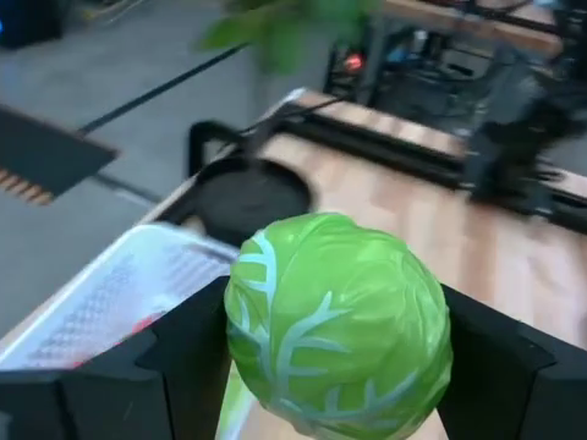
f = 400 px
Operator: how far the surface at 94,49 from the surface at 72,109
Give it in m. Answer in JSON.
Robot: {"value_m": 0.956}
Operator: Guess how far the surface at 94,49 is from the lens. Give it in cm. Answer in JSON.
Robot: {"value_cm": 293.2}
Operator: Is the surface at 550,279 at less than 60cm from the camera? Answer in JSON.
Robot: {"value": true}
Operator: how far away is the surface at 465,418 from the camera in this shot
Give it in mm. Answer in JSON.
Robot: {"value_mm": 78}
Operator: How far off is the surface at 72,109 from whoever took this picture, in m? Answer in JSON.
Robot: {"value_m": 2.257}
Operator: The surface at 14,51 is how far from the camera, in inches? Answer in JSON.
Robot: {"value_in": 106.7}
